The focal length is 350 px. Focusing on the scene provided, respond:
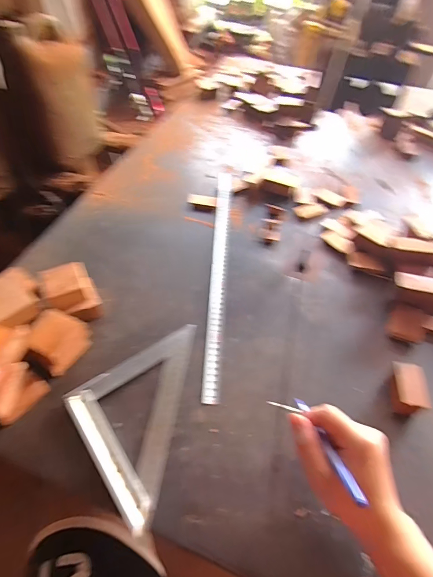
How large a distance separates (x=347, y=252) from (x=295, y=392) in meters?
0.280

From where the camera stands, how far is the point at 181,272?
1.947ft

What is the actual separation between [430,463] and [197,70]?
220.0cm

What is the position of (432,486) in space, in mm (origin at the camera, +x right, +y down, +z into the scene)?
(249, 229, 408)

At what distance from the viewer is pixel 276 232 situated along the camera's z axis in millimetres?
654

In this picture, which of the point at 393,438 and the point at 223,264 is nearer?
the point at 393,438

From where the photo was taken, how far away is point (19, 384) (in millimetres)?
426

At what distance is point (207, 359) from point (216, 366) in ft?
0.054

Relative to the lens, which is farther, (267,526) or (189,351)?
(189,351)

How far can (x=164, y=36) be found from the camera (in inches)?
74.01

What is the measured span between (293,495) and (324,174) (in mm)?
635

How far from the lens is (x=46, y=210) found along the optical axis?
0.792 metres

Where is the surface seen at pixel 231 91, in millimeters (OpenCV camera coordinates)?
(45, -579, 1040)

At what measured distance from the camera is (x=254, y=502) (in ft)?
1.279

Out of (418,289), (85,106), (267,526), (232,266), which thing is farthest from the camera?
(85,106)

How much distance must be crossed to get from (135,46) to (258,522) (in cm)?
187.5

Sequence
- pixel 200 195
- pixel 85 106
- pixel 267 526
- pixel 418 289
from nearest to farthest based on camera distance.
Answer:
pixel 267 526 < pixel 418 289 < pixel 200 195 < pixel 85 106

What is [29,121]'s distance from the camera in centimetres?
79.3

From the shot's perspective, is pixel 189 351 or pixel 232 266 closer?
pixel 189 351

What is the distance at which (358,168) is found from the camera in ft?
2.828

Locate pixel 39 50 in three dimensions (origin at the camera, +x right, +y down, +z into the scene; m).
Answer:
(-0.346, -0.464, 0.690)

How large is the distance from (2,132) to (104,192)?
11.14 inches

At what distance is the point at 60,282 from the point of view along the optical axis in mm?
508
